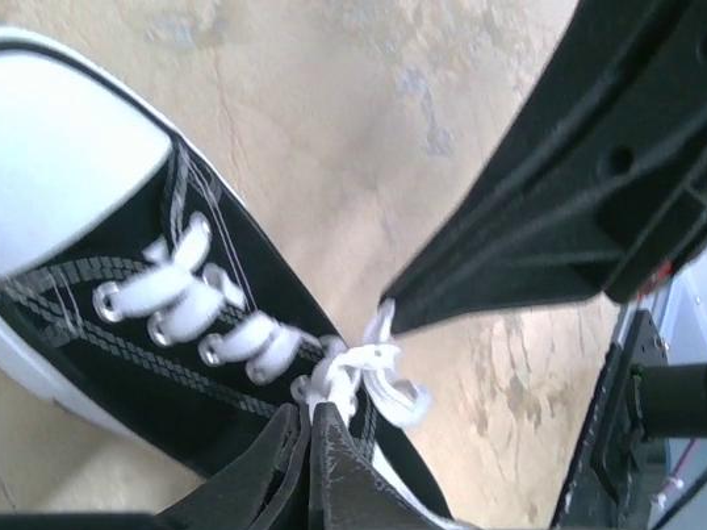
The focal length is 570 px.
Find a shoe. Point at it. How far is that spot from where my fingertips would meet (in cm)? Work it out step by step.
Where the fingertips would meet: at (311, 416), depth ≈ 14.8 cm
Shoe: at (105, 272), depth ≈ 14.4 cm
Ahead = object depth - fingertip depth = 14.4 - 14.8 = -0.4 cm
Right of the fingertips ≈ -5.3 cm
Down from the fingertips ≈ -3.7 cm
Distance = √(ahead² + right² + down²) = √((-0.4)² + (-5.3)² + (-3.7)²) = 6.5 cm
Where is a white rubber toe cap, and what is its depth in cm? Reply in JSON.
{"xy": [51, 150], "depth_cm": 14.0}
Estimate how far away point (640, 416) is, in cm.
46.5
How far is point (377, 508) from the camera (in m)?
0.079
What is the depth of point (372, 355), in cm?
17.1
